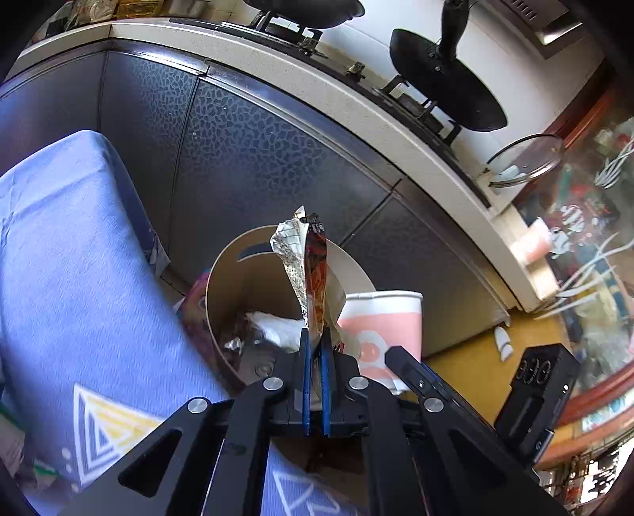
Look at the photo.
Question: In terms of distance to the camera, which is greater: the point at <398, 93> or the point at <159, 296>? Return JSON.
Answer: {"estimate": "point at <398, 93>"}

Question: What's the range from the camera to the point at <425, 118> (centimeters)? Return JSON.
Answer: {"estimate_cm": 37.6}

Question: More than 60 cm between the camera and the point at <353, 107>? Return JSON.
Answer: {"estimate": false}

